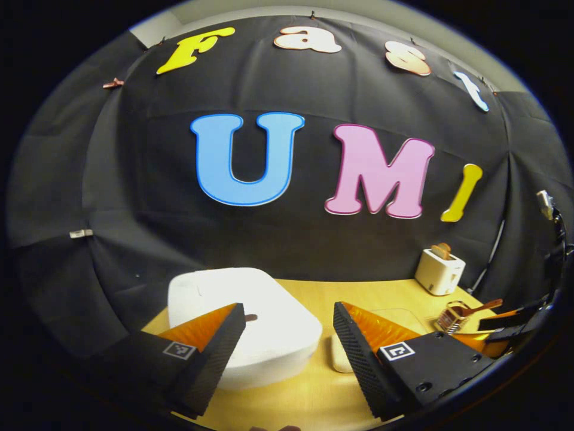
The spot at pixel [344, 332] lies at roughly 10.3 cm from the camera.
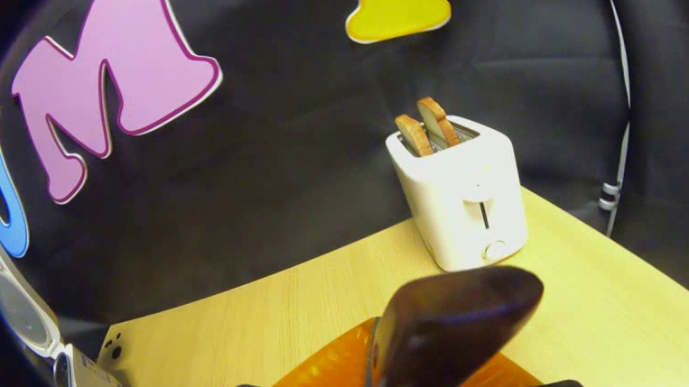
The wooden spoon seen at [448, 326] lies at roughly 4.8 cm from the camera.
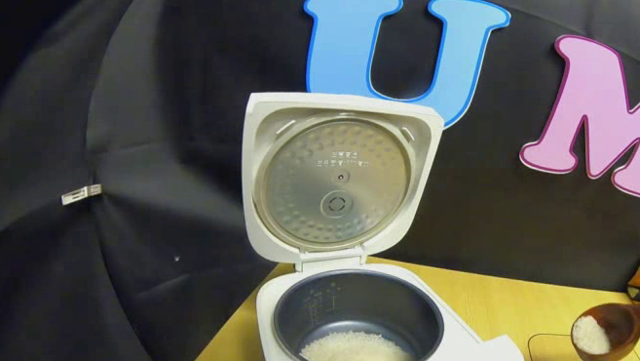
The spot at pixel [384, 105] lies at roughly 34.8 cm from the camera.
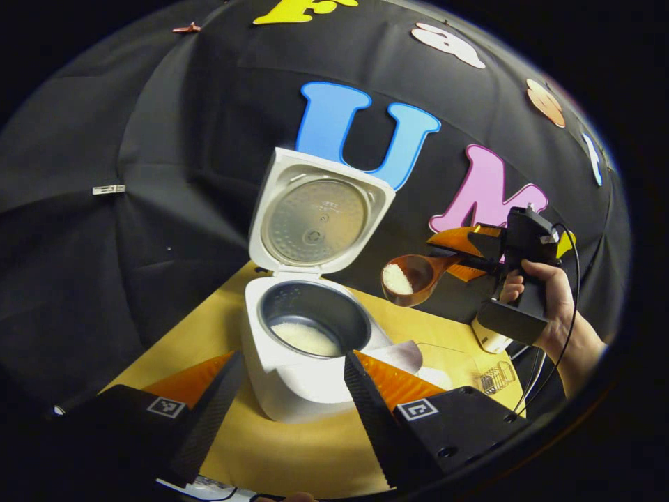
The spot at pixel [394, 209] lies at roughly 55.5 cm from the camera.
